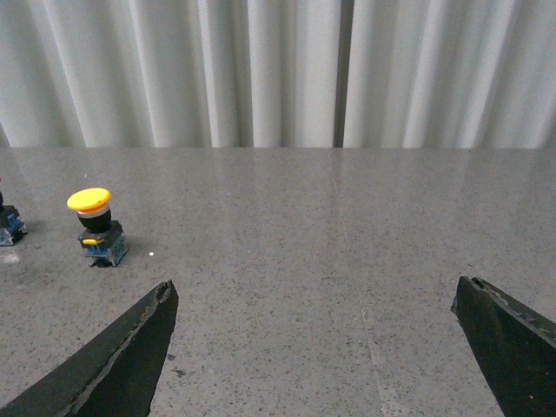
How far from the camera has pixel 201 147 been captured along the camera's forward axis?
0.737 meters

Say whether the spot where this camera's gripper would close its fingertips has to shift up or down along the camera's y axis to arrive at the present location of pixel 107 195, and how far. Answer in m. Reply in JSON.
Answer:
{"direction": "up", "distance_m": 0.039}

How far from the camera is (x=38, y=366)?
0.860 ft

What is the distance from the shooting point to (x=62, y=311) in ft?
1.017

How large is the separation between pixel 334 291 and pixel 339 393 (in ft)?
0.338

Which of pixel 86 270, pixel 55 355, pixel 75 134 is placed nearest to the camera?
pixel 55 355

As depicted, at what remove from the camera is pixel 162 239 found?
40.8 cm

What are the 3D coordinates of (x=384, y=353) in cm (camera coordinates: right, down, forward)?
(8.3, 11.0, 27.0)

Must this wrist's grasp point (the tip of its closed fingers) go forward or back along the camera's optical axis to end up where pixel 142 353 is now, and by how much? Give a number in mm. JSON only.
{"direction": "back", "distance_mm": 22}

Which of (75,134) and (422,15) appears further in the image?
(75,134)

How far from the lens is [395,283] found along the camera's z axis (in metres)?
0.338

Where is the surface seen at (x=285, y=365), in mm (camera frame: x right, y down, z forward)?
(5, 116, 262)

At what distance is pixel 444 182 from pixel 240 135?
39.8 cm

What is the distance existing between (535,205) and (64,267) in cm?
59.4

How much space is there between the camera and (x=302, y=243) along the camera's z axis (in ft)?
1.307

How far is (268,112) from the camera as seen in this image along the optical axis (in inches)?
26.02

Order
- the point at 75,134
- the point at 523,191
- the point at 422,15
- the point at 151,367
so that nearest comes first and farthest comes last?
the point at 151,367, the point at 523,191, the point at 422,15, the point at 75,134

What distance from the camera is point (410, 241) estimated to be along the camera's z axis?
40.0 cm

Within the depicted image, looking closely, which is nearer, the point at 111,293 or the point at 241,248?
the point at 111,293

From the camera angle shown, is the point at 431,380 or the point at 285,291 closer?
the point at 431,380

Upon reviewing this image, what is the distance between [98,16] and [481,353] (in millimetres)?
735

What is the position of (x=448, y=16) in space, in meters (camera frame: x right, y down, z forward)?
(0.280, -0.323, 0.562)

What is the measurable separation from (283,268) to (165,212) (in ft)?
0.642

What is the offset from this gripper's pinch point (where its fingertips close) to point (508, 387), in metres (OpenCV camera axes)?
(0.046, 0.019, -0.020)

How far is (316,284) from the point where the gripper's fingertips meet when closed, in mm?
245

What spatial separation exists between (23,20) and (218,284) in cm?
62.6

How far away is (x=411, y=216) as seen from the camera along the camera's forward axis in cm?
44.7
